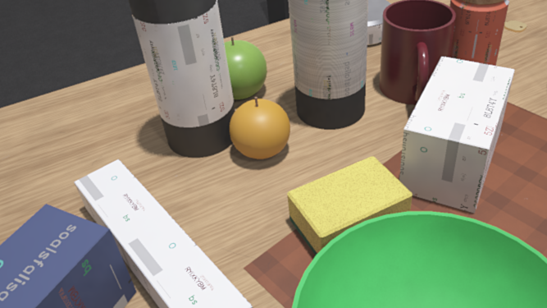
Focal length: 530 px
When the point at (443, 293) and the mug located at (413, 46) are compared by camera distance, the farther is the mug located at (413, 46).
Of the pair the key located at (515, 26) and the point at (47, 212), the one farther out is the key located at (515, 26).
Along the camera's viewing axis, the point at (501, 176) is 482 millimeters out.
Of the point at (193, 76) and the point at (253, 297), the camera is closer to the point at (253, 297).
The estimated depth of the point at (472, 241) from the camera is 378 millimeters.
The picture puts the point at (480, 303) at a depth of 374 millimeters.
The straight-line distance between the key located at (515, 26) and the mug located at (413, 46) is 236 millimeters.
